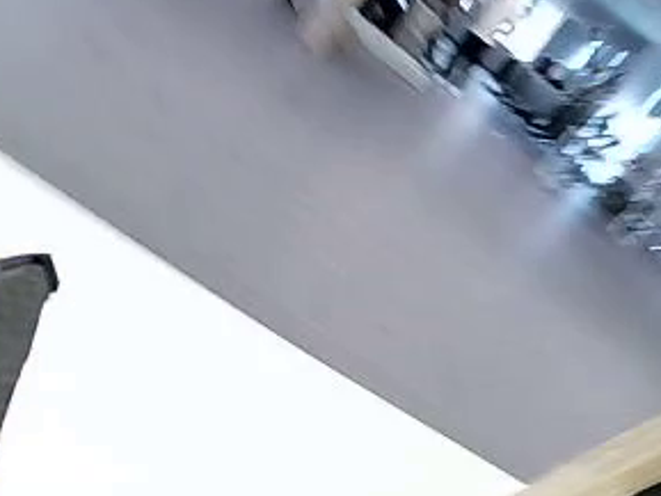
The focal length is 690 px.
Compute the depth of point x=362, y=430 in camera coordinates. No need to be exact.
roughly 36 centimetres

what depth is point x=170, y=334 at
No need to be exact.
roughly 34 centimetres

Determine the distance from point x=424, y=478 to point x=595, y=467. No need to be exact.
roughly 13 centimetres

Which would the camera see as farther away: point x=595, y=467 or point x=424, y=478?
point x=424, y=478

Say whether point x=371, y=414 is located less than 20 centimetres from the camera that shot this. (Y/N)
N

Give the depth of point x=367, y=451 relative to the camera. No need to be exact.
roughly 35 centimetres

Quick one: depth of point x=216, y=433? No need to be exact.
roughly 31 centimetres

How much distance lies between point x=367, y=451 and point x=216, y=433, point to point? No need to be exact.
roughly 8 centimetres

